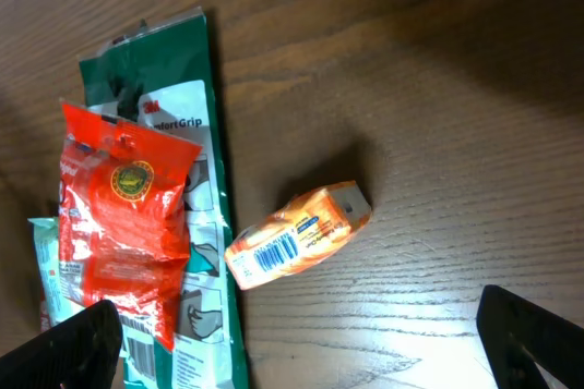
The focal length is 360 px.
**Identify which of the packet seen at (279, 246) and the red snack bag seen at (124, 161) is farther from the gripper's fingertips.**
The red snack bag

**Moving the long dark green pouch horizontally to reach the packet: right or left?**
Right

**Which way does the long dark green pouch have to go in the picture to reach the red snack bag seen at (124, 161)? Up or down?**
Down

